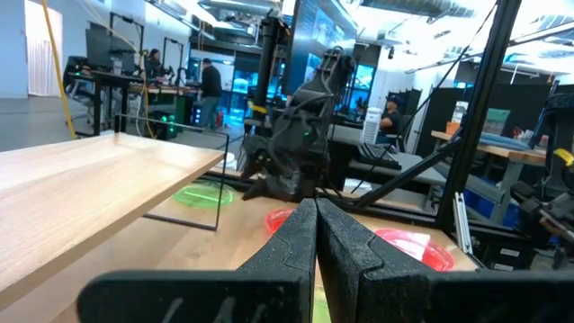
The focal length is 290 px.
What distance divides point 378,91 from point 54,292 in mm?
5452

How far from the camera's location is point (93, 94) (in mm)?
3798

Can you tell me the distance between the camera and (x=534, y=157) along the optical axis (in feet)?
6.533

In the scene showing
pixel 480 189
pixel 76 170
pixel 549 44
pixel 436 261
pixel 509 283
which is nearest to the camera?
pixel 509 283

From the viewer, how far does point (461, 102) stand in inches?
121.50

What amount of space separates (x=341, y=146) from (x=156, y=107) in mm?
4171

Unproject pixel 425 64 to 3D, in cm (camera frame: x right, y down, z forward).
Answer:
(241.8, -170.0, 506.8)

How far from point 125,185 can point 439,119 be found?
3.793 meters

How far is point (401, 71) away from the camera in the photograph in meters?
5.165

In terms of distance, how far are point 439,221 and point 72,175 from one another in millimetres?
774

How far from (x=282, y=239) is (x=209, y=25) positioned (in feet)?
19.660

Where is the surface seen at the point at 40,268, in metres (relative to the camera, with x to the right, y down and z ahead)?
(-0.132, 0.057, 0.154)

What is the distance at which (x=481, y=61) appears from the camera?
685 mm

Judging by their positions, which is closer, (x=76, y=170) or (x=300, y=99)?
(x=76, y=170)

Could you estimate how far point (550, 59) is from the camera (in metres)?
4.443

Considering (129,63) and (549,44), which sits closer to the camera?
(129,63)

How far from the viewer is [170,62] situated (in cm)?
524.0

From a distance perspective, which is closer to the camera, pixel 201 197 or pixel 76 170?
pixel 76 170

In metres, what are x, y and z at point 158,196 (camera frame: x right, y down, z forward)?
(-0.124, 0.034, 0.282)

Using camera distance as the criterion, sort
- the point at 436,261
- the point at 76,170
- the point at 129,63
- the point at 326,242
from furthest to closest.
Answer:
the point at 129,63 → the point at 436,261 → the point at 76,170 → the point at 326,242

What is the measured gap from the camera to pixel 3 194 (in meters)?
0.224

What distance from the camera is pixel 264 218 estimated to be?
2.070 feet

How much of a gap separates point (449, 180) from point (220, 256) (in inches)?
23.36
